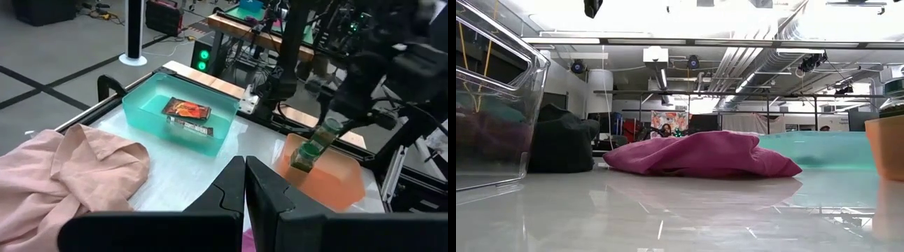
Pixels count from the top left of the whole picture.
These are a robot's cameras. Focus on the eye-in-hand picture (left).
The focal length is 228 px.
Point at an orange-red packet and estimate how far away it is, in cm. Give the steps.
Pixel: (187, 108)
Endpoints: (166, 105), (209, 113)
Span in the image = √((209 − 166)² + (113 − 105)²) = 44 px
Physical span ≈ 12.5 cm
Distance = focal length × physical span ÷ span in the image = 228 × 12.5 ÷ 44 = 64.8 cm
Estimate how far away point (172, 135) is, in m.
0.53
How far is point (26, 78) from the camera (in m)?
1.91
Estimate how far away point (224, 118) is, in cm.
66.3
